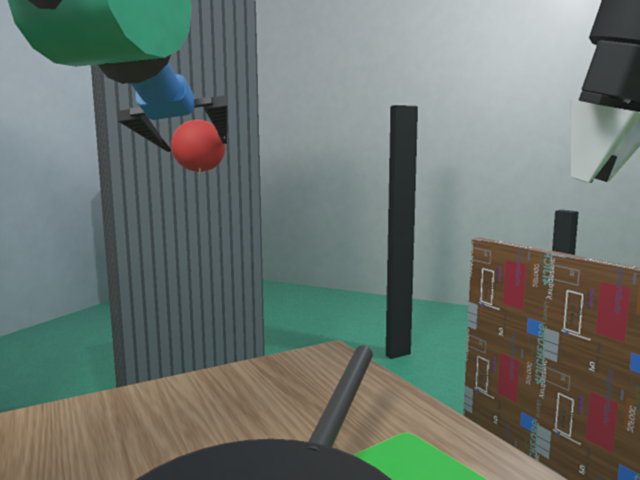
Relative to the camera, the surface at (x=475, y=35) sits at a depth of 2.89 meters.
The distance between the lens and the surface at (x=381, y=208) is 3.30 meters.
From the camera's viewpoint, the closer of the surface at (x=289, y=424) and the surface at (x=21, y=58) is the surface at (x=289, y=424).
